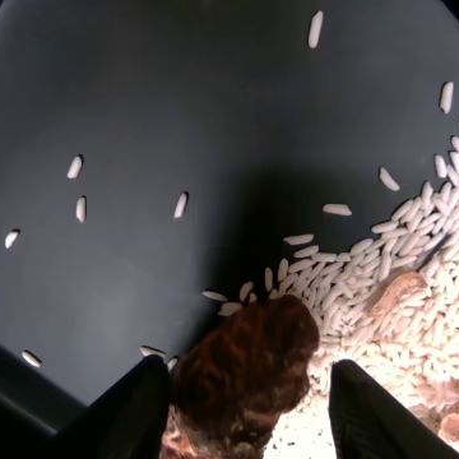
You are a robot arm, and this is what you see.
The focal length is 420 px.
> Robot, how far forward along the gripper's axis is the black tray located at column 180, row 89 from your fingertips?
~1in
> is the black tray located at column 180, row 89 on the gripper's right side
no
